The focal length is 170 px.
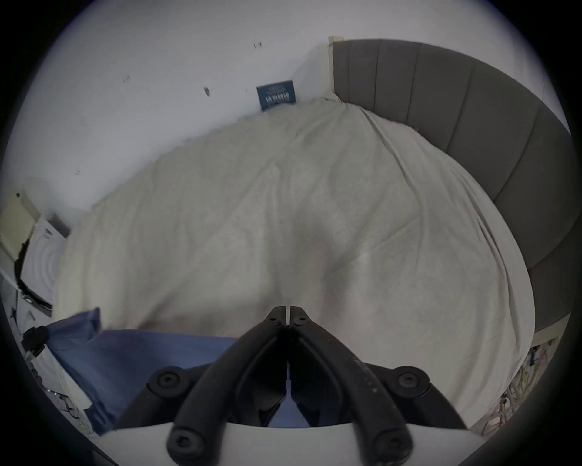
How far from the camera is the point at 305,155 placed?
0.348 metres

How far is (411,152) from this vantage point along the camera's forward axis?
0.952 ft

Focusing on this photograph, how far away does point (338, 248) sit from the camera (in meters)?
0.227

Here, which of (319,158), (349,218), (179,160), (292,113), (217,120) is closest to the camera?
(349,218)

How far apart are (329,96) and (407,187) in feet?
2.219

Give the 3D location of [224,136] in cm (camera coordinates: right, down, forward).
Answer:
(-24.5, -35.3, 53.6)

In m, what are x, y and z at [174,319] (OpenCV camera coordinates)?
(-0.181, 0.132, 0.204)

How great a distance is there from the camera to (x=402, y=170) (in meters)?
0.280

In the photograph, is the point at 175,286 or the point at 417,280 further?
the point at 175,286

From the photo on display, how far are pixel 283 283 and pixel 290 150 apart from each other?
302 millimetres

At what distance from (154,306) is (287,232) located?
0.266 metres

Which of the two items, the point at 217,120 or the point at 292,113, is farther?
the point at 217,120

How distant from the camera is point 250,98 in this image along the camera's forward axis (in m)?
0.641

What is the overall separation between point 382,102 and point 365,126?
0.143 m

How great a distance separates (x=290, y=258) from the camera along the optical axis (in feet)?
0.756

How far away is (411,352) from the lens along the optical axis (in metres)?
0.143

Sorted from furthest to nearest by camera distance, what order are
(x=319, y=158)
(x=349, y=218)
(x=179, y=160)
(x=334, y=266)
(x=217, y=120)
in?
(x=217, y=120)
(x=179, y=160)
(x=319, y=158)
(x=349, y=218)
(x=334, y=266)

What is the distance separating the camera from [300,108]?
0.590 metres

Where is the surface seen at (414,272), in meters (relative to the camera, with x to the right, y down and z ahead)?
(0.167, 0.053, 0.192)

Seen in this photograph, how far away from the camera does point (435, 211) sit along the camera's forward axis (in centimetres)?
22.7

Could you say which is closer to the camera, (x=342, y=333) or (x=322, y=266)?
(x=342, y=333)

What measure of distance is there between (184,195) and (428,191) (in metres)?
0.526

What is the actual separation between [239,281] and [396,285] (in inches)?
8.27
